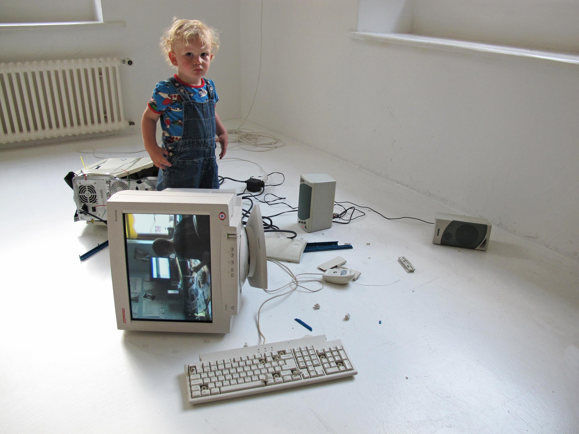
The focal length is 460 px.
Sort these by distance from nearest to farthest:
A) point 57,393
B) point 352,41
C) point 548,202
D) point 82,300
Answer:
point 57,393
point 82,300
point 548,202
point 352,41

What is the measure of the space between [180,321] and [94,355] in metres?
0.29

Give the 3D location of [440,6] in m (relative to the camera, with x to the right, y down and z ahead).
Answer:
(0.97, -1.34, 2.92)

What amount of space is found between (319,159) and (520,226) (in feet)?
4.84

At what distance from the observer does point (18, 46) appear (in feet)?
10.3

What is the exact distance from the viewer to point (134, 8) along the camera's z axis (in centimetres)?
347

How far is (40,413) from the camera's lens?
1.27 metres

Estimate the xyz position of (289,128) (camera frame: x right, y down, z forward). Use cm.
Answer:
(0, -74, 381)

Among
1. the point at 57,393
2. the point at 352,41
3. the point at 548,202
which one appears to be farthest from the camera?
the point at 352,41

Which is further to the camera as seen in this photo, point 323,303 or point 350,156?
point 350,156

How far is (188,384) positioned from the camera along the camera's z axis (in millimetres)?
1326

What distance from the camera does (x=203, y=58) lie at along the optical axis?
74.9 inches

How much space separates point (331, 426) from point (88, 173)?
161 cm

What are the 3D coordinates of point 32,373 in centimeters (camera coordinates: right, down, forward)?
(-79, 48, 140)

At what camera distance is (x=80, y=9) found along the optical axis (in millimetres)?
3475

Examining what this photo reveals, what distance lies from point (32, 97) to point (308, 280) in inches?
99.2

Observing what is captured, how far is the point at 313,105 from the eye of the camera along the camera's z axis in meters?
3.49

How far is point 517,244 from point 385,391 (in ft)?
4.26

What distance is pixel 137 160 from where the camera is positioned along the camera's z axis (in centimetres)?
239

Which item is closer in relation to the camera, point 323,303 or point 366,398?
point 366,398

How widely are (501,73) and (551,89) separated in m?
0.26

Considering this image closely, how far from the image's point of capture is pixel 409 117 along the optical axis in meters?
2.78

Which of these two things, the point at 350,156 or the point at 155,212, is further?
the point at 350,156
